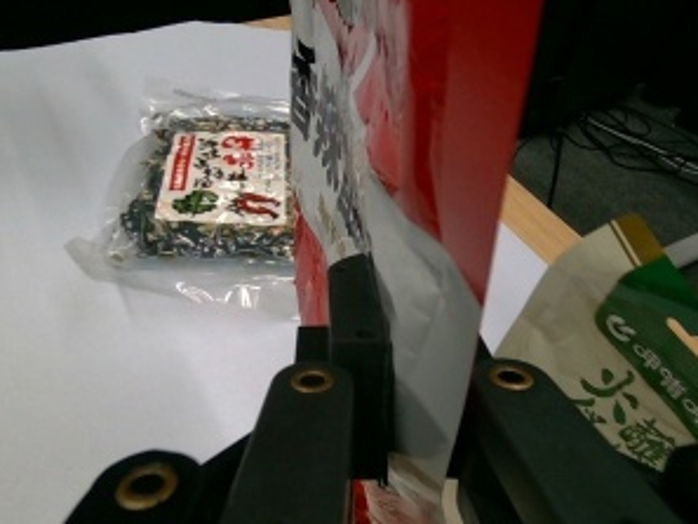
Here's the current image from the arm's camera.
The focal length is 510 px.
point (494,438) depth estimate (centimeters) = 6.6
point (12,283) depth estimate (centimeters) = 35.0
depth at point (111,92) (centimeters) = 51.1
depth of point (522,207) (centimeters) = 48.3
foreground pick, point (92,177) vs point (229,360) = point (229,360)
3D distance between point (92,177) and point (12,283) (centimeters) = 11.7
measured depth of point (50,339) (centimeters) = 32.5
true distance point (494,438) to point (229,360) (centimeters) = 28.5
